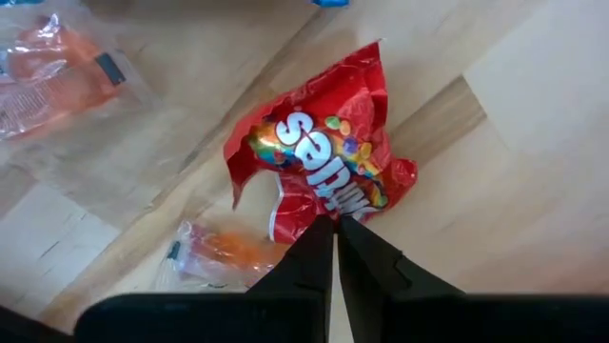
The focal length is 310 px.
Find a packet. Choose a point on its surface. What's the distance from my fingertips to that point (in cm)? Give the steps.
Where the fingertips would meet: pixel (335, 228), depth ≈ 11.0 cm
Packet: pixel (311, 137), depth ≈ 8.4 cm
Ahead = object depth − fingertip depth = 8.4 − 11.0 = -2.6 cm
Right of the fingertips ≈ -0.9 cm
Down from the fingertips ≈ -2.9 cm
Total distance = √(ahead² + right² + down²) = √((-2.6)² + (-0.9)² + (-2.9)²) = 4.0 cm
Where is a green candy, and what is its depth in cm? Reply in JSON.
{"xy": [333, 122], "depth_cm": 8.4}
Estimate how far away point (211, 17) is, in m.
0.09
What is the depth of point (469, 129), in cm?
11.9
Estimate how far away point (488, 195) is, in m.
0.14
